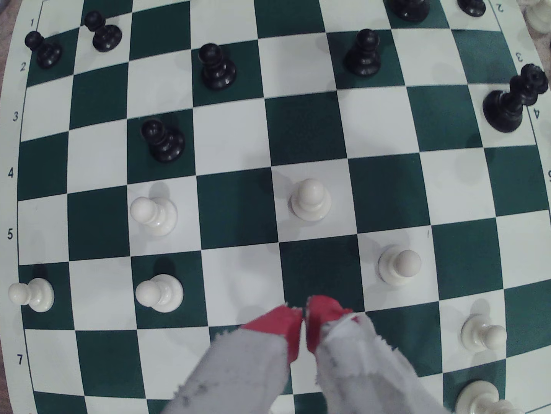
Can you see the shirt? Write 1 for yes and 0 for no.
0
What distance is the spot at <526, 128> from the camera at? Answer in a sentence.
The photo places the spot at <526, 128> at a depth of 22.3 centimetres.
